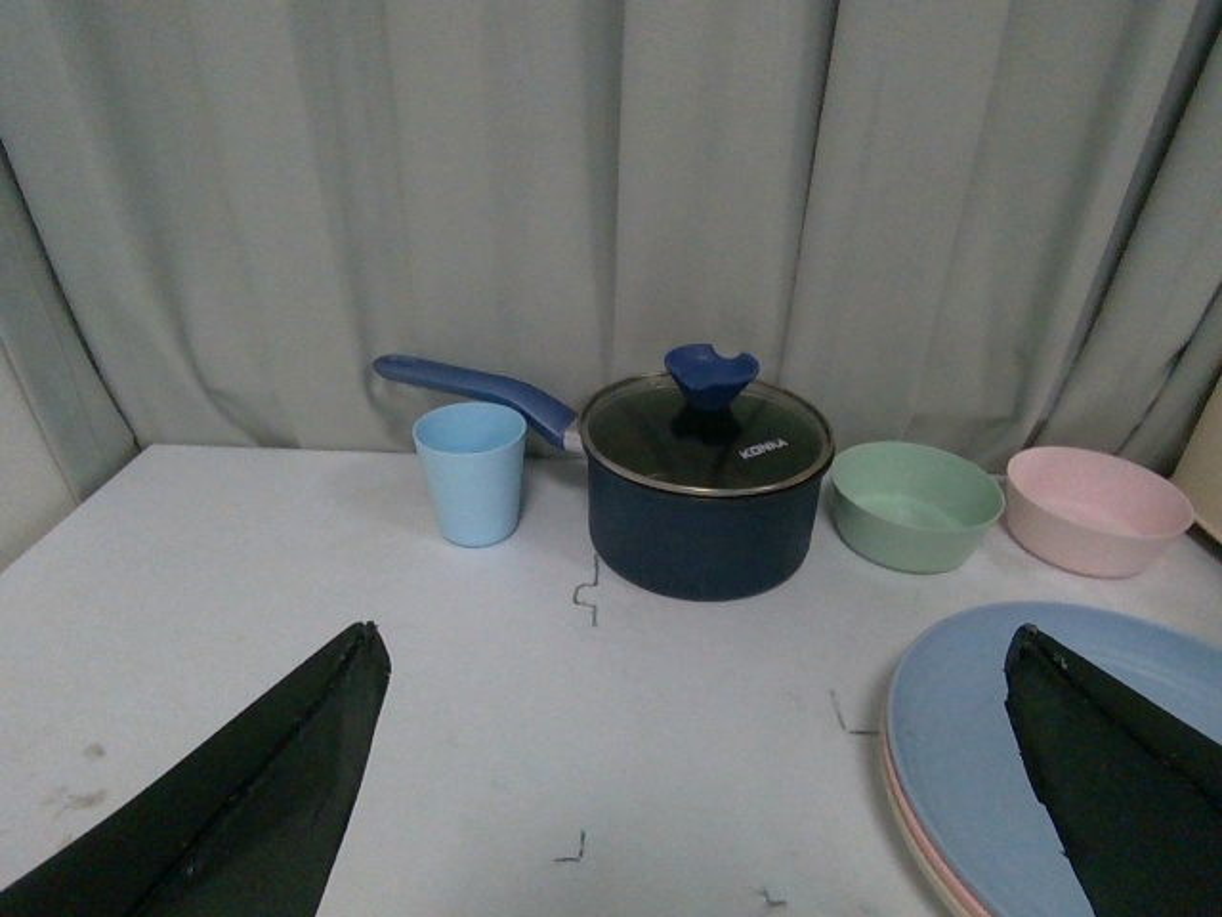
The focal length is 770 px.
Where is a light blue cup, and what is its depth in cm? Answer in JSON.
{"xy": [464, 507], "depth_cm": 52.6}
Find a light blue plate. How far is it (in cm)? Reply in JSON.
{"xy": [930, 702], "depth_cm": 40.8}
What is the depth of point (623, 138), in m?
0.478
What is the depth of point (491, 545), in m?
0.554
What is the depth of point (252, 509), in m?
0.588
